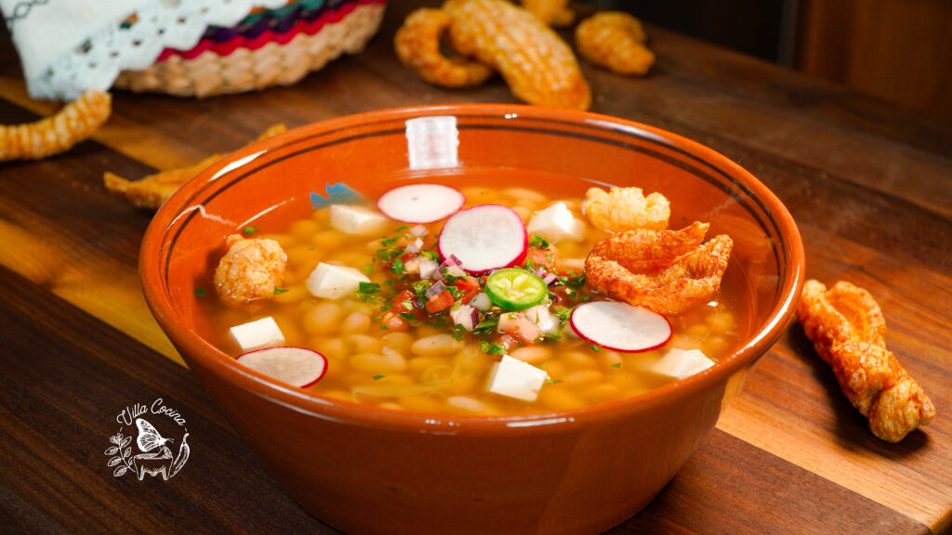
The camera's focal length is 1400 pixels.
**At what distance from the camera does the queso fresco cube at pixel x=334, y=280 appear?
A: 5 inches
B: 18 inches
C: 9 inches
D: 2 inches**
B

